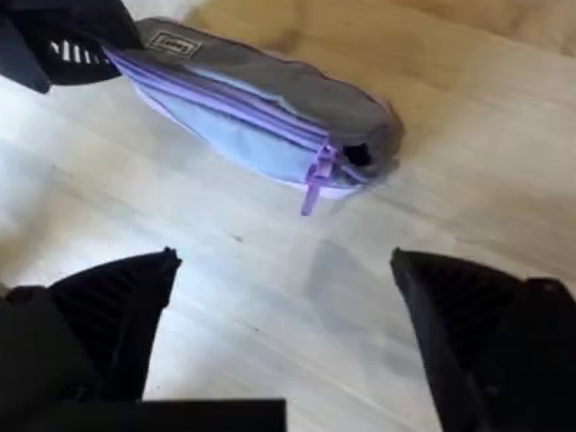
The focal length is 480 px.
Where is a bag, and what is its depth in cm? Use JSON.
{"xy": [291, 121], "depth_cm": 29.7}
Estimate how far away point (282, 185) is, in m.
0.386
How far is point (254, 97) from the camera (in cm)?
31.0
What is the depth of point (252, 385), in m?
0.402
